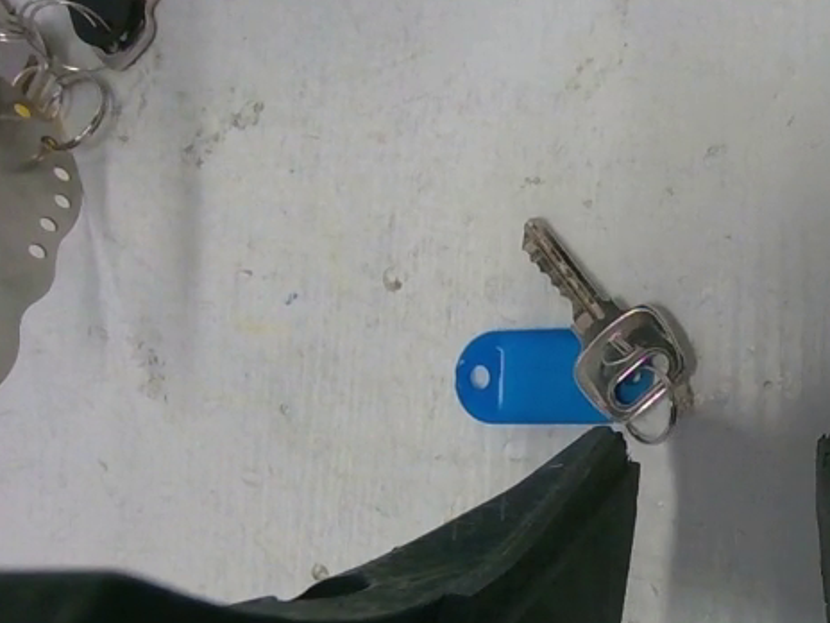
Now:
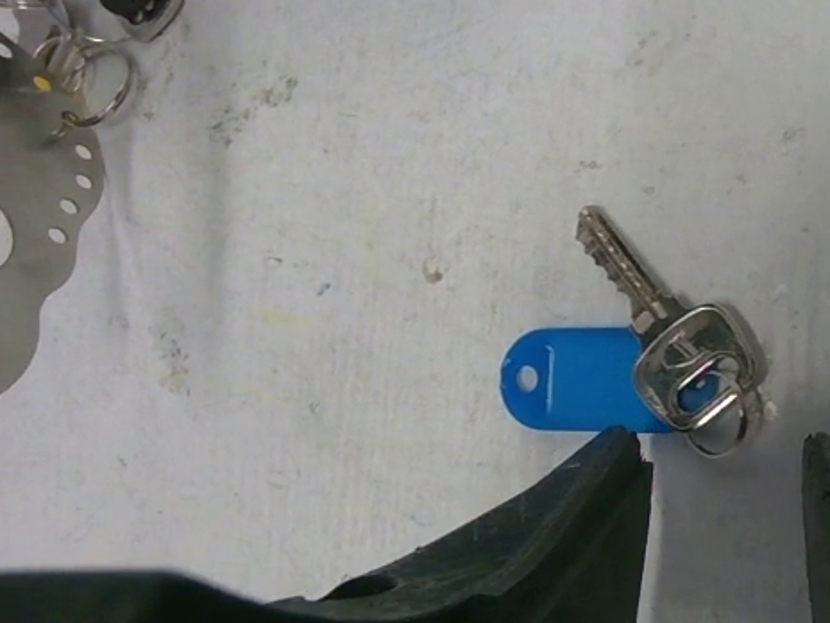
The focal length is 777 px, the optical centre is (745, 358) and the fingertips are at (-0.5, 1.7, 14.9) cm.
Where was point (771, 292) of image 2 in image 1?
[699, 294]
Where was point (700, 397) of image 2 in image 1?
[635, 390]
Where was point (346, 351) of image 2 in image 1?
[313, 356]
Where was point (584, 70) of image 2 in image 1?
[527, 94]
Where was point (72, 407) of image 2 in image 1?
[54, 414]
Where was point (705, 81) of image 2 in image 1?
[637, 103]
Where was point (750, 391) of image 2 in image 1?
[681, 384]
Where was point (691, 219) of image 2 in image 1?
[626, 229]
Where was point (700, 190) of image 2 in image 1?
[633, 202]
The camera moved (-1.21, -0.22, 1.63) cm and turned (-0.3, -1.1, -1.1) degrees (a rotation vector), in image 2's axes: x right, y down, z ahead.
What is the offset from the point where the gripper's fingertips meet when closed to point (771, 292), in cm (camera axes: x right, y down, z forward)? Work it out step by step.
Same point in image 1: (699, 294)
Lens distortion: small
Corrected for the turn = (699, 294) rotated by (0.3, 1.1, 1.1) degrees = (715, 289)
Parallax in x = 715 − 771 = -56 px
Pixels from centre = 715 − 745 = -30 px
Depth = (focal length × move right − pixels from centre × move ahead) ÷ parallax = (777 × (-1.21) − (-30) × 1.63) ÷ (-56) = (-940.17 − (-48.9)) ÷ (-56) = -891.27 ÷ (-56) = 15.9 cm
Right of the camera = (x − centre x) × depth ÷ focal length = (771 − 745) × 15.9 ÷ 777 = 0.5 cm
Down from the camera = (y − centre y) × depth ÷ focal length = (292 − 358) × 15.9 ÷ 777 = -1.4 cm
Offset = (right, down, depth) − fingertips = (0.5, -1.4, 15.9) − (-0.5, 1.7, 14.9) = (1.0, -3.1, 1.0) cm
If I closed now, would that point be between the fingertips? no
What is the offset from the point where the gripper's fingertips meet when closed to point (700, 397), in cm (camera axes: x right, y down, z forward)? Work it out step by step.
Same point in image 1: (635, 390)
Lens distortion: small
Corrected for the turn = (635, 390) rotated by (0.3, 1.1, 1.1) degrees = (650, 384)
Parallax in x = 650 − 700 = -50 px
Pixels from centre = 650 − 745 = -95 px
Depth = (focal length × move right − pixels from centre × move ahead) ÷ parallax = (777 × (-1.21) − (-95) × 1.63) ÷ (-50) = (-940.17 − (-154.85)) ÷ (-50) = -785.32 ÷ (-50) = 15.7 cm
Right of the camera = (x − centre x) × depth ÷ focal length = (700 − 745) × 15.7 ÷ 777 = -0.9 cm
Down from the camera = (y − centre y) × depth ÷ focal length = (397 − 358) × 15.7 ÷ 777 = 0.8 cm
Offset = (right, down, depth) − fingertips = (-0.9, 0.8, 15.7) − (-0.5, 1.7, 14.9) = (-0.4, -0.9, 0.8) cm
If I closed now, would that point be between the fingertips? maybe
